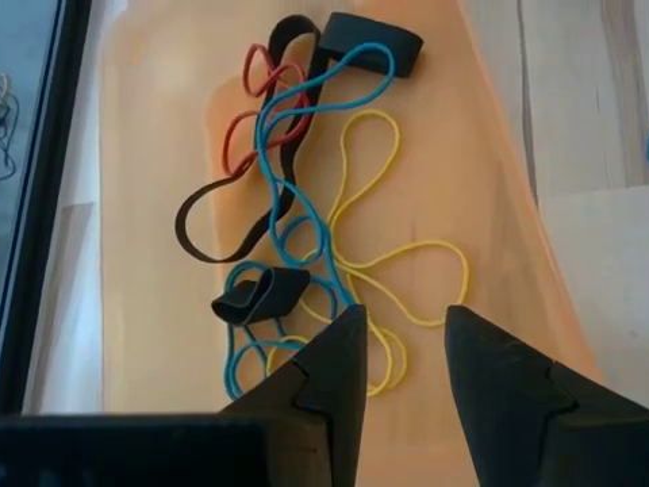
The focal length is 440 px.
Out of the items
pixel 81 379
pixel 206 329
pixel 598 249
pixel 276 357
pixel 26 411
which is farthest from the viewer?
pixel 26 411

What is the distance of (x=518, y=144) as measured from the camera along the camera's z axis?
186mm

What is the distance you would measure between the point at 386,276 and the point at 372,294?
0.010m

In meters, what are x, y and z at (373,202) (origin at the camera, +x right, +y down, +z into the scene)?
(0.025, -0.020, 0.216)

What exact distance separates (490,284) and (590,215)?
48 mm

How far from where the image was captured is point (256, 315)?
0.707 ft

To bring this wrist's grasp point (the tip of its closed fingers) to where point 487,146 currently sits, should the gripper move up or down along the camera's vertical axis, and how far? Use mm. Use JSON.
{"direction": "up", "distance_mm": 64}

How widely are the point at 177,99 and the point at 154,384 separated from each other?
0.625ft

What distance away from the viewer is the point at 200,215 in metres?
0.280

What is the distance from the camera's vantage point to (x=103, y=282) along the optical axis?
322mm

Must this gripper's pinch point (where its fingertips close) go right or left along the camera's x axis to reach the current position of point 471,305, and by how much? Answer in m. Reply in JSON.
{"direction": "right", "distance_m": 0.042}

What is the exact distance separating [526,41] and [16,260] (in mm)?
376

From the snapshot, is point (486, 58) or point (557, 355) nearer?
point (557, 355)

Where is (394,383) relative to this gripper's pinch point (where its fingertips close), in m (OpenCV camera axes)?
(0.010, 0.042, 0.084)

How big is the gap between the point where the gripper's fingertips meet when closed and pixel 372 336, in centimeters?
9.6

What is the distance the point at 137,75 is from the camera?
35.0 cm

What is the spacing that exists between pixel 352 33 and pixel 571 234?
144mm

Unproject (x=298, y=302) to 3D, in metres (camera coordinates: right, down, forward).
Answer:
(-0.013, 0.029, 0.219)

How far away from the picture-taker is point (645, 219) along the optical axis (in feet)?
0.505

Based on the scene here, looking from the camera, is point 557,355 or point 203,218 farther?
point 203,218

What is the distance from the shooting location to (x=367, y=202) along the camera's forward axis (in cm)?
21.8

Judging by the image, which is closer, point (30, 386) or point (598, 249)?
point (598, 249)

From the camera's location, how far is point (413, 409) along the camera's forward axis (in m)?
0.187

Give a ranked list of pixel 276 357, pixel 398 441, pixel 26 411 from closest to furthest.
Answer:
pixel 398 441 → pixel 276 357 → pixel 26 411

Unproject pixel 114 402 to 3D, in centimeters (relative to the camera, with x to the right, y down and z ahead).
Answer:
(-13.3, 10.1, 29.0)

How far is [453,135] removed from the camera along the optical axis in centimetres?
20.2
